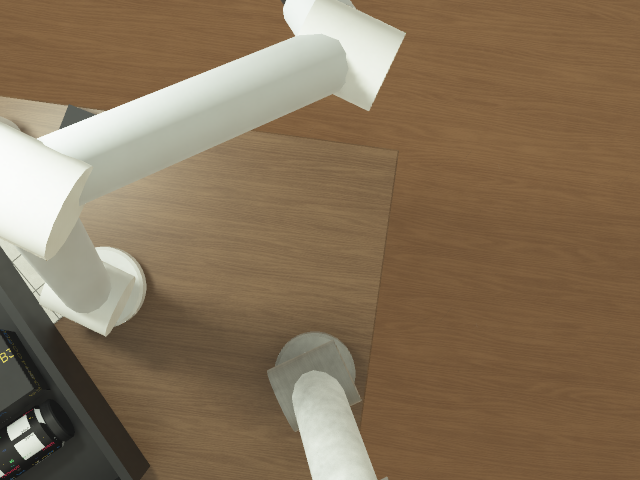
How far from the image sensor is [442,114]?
2.508 meters

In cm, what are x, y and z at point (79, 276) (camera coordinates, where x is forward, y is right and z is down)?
(117.2, -23.4, 3.5)

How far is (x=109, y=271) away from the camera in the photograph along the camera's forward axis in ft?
4.638

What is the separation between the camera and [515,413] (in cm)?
250.9

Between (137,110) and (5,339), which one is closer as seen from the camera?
(137,110)

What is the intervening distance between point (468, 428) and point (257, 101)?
162.2cm

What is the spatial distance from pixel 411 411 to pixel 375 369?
0.115m

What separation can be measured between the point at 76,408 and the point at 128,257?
0.205 meters

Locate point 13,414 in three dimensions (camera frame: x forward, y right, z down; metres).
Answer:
(1.537, -0.391, 0.222)

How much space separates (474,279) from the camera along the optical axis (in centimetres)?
250.9

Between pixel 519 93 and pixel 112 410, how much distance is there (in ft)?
4.209

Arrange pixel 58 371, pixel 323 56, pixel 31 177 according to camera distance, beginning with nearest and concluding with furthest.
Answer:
pixel 31 177
pixel 323 56
pixel 58 371

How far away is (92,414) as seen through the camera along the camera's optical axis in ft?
4.777

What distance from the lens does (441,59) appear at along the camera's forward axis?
2508 mm

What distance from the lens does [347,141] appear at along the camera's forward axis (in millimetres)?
2508

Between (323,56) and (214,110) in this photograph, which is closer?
(214,110)

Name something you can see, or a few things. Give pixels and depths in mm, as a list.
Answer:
- jar (33, 438): 1494 mm

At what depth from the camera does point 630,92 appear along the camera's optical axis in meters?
2.508
